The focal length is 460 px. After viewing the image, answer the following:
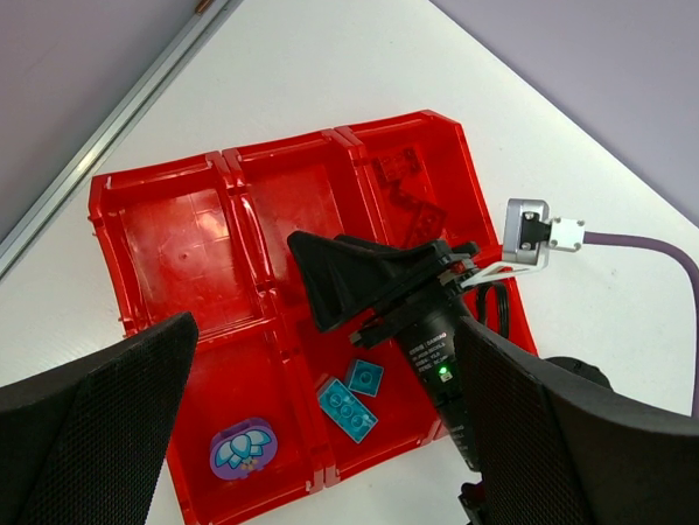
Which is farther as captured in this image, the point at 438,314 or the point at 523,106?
the point at 523,106

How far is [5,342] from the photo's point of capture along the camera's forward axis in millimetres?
409

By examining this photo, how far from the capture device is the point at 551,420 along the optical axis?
3.18 inches

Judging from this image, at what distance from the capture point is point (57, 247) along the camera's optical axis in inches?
16.94

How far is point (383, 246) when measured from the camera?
1.249ft

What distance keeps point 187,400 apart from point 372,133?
332 mm

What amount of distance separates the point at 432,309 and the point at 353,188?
201mm

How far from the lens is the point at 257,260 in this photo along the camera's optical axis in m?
0.404

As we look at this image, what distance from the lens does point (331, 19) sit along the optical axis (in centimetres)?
54.3

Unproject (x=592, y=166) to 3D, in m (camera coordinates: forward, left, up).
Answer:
(0.619, -0.328, 0.130)

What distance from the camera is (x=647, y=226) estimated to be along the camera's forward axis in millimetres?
632

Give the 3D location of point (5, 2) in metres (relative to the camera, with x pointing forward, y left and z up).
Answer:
(0.297, 0.227, 0.172)

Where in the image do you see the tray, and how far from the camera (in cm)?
[110,217], 40.2 cm

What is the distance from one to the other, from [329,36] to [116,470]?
1.777 feet

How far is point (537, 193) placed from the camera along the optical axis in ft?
1.936

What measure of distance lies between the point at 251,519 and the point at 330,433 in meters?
0.114

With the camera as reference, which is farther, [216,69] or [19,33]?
[216,69]

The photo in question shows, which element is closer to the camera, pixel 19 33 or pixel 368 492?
pixel 19 33
